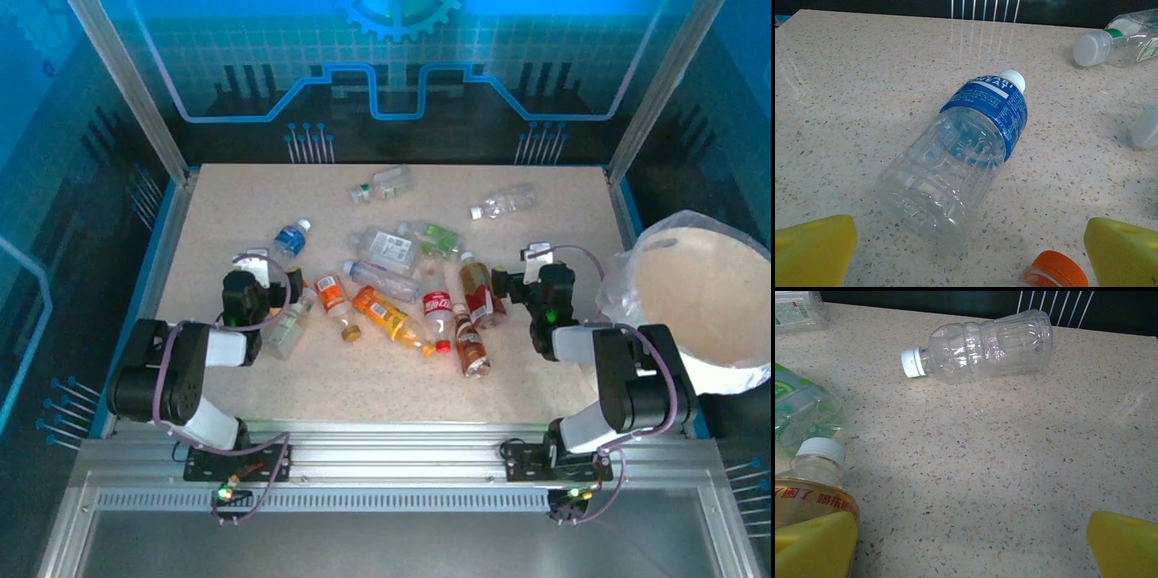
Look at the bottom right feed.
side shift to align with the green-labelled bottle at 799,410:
Left 4.8 in.
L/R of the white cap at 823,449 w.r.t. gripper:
Left.
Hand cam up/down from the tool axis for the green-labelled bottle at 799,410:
Up.
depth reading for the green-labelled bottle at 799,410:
6.6 in.
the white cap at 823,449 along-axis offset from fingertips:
2.7 in.
